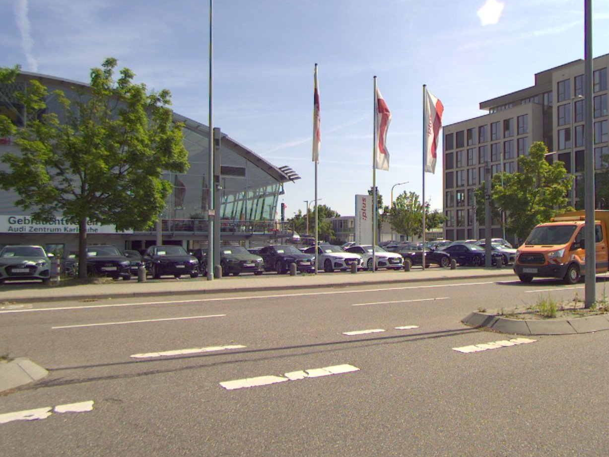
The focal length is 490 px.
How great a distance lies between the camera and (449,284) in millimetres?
15109

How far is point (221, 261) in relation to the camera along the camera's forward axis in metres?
21.6

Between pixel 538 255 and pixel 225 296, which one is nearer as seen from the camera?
pixel 225 296

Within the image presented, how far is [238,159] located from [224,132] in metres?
3.98

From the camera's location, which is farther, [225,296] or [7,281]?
[7,281]

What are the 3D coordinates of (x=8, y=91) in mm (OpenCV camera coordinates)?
(-8841, -3943, 14949)

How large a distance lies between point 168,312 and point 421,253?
53.6ft

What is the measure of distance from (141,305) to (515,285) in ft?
34.3

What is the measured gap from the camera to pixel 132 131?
15.8 meters

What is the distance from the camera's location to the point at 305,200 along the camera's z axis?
256 ft

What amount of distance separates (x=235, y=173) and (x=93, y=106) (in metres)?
23.2

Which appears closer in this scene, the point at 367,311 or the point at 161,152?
the point at 367,311

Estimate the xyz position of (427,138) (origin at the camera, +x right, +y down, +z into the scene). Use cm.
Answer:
(616, -434, 2426)

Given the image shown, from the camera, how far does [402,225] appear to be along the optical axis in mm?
53391

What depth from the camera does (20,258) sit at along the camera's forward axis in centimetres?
1723

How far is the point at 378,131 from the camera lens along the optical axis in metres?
23.0

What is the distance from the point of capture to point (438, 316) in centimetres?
839

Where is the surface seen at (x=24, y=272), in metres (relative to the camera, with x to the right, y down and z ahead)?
(-9.72, 1.47, 17.30)

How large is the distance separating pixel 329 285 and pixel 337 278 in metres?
1.54

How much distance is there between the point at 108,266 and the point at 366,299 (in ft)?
37.9

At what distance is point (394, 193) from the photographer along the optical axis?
53740mm

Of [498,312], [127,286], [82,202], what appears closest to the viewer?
[498,312]

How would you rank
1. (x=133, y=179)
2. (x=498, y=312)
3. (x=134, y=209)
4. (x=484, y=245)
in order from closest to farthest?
(x=498, y=312) < (x=133, y=179) < (x=134, y=209) < (x=484, y=245)
